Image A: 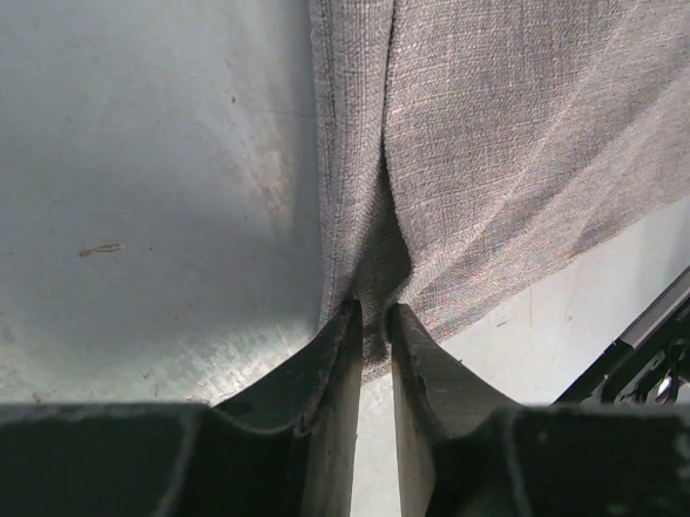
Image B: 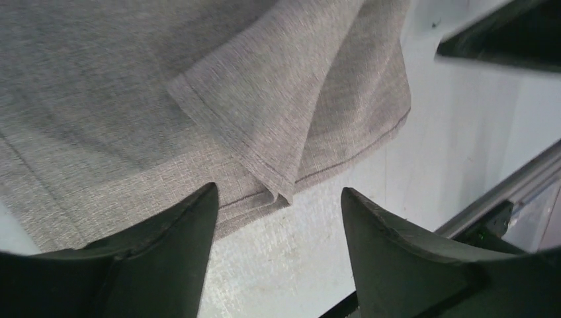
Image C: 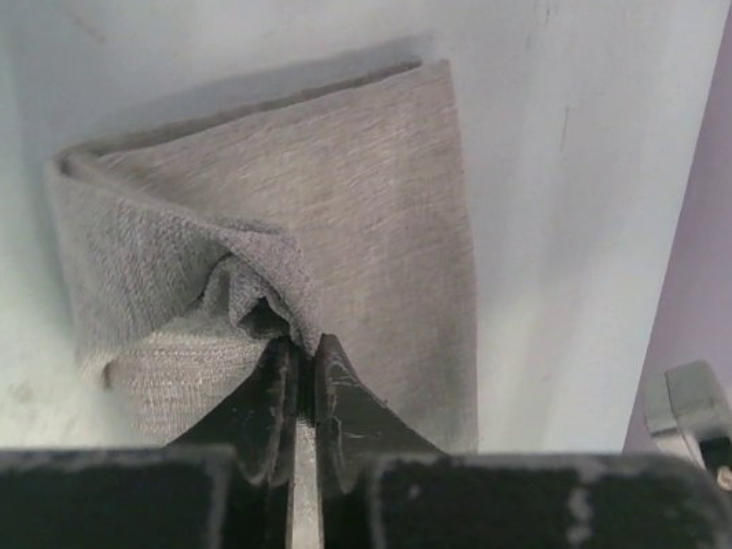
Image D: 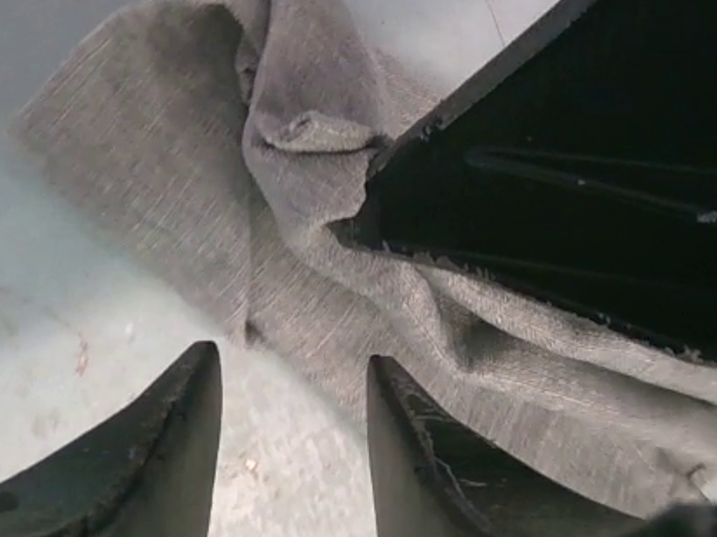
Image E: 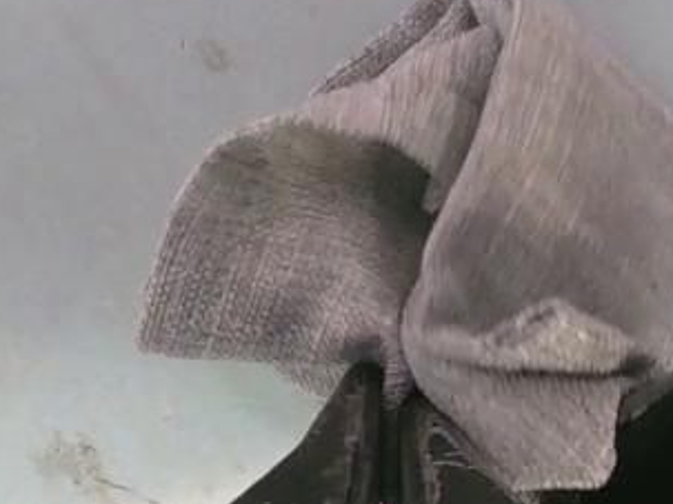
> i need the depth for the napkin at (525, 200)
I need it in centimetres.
12.6 cm
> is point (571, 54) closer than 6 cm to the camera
No
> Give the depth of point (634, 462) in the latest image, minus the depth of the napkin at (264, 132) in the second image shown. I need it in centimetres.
-6.3 cm
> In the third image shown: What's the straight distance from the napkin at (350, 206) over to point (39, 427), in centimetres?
13.2 cm
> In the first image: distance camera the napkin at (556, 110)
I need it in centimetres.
15.3 cm
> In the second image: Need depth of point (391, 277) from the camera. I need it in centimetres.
8.3 cm
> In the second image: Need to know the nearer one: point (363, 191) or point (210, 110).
Point (210, 110)
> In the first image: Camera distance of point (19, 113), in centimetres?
8.5 cm
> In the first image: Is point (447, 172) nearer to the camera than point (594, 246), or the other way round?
Point (447, 172)
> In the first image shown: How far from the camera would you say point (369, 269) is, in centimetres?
14.3 cm
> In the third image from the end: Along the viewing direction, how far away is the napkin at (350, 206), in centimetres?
22.9 cm
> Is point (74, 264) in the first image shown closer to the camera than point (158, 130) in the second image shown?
Yes
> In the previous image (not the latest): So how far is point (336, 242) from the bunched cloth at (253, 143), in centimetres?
2.8 cm
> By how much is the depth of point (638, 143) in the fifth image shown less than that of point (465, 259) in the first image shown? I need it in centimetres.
2.7 cm
